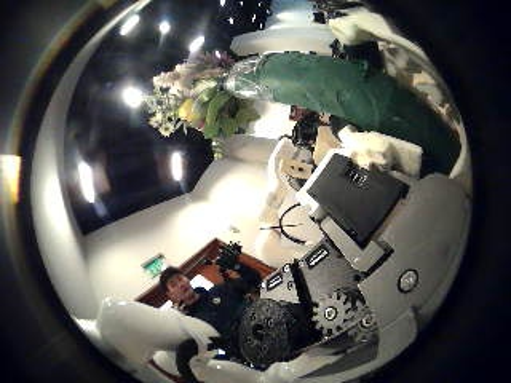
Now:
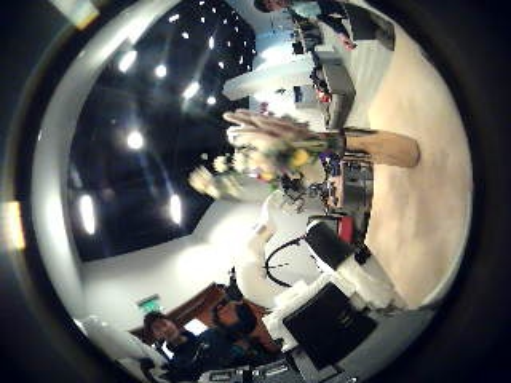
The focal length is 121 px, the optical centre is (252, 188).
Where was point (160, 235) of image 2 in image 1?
[160, 194]
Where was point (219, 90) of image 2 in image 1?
[226, 45]
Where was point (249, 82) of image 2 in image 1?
[260, 40]
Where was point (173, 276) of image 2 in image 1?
[175, 234]
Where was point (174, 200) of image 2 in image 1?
[174, 158]
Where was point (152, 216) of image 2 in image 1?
[151, 175]
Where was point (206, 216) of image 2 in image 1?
[205, 176]
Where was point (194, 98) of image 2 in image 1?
[197, 52]
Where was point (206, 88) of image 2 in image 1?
[212, 43]
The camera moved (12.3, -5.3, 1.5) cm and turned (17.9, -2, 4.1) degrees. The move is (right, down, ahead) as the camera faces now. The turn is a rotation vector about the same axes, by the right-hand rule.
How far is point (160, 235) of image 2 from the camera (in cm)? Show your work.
Match in image 1: (160, 194)
Lens distortion: too large to triangulate
Estimated depth ≈ 228.1 cm
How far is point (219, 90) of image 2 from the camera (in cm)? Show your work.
Match in image 1: (226, 45)
Lens distortion: too large to triangulate
Estimated depth ≈ 349.7 cm
